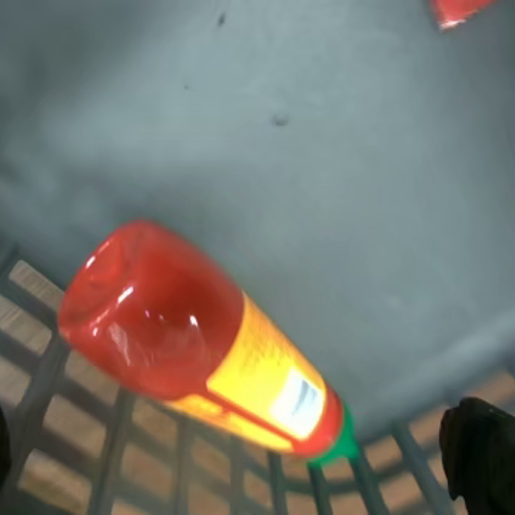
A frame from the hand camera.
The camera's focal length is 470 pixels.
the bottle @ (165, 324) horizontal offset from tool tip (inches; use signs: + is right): -0.9
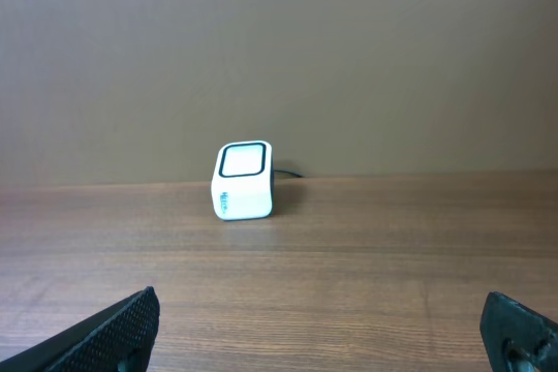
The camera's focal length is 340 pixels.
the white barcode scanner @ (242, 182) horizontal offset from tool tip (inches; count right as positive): -4.7
